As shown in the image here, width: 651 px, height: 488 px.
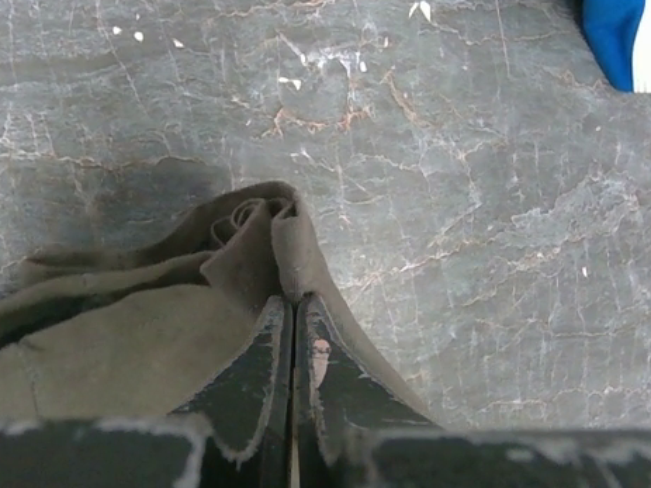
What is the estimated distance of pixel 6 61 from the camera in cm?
18.1

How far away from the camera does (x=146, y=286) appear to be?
0.201 metres

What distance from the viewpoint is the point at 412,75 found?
0.258 meters

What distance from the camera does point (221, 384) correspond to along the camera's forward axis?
0.092 metres

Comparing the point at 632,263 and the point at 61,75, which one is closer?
the point at 61,75

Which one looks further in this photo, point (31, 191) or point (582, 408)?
point (582, 408)

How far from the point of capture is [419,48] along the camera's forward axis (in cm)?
26.0

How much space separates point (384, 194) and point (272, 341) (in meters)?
0.151

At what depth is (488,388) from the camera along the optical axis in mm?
290

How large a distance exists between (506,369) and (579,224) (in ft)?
0.280

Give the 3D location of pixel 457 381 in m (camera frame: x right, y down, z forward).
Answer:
(0.060, 0.063, 0.280)

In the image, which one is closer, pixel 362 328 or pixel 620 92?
pixel 362 328

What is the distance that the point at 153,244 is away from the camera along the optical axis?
0.676ft

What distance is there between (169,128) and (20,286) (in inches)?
2.79

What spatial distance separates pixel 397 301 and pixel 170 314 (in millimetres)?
101

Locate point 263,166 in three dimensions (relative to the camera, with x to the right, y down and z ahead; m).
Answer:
(-0.023, -0.029, 0.226)

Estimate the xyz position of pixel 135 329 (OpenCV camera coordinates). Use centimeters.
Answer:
(-6.3, 2.8, 20.1)

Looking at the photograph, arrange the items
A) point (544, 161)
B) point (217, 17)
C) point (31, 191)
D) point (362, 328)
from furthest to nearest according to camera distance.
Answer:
point (544, 161)
point (362, 328)
point (217, 17)
point (31, 191)

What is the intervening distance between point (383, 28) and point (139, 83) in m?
0.105

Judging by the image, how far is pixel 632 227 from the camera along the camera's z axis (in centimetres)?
33.9

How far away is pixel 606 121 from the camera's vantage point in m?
0.323

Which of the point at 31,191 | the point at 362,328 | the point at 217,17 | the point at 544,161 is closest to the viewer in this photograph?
the point at 31,191
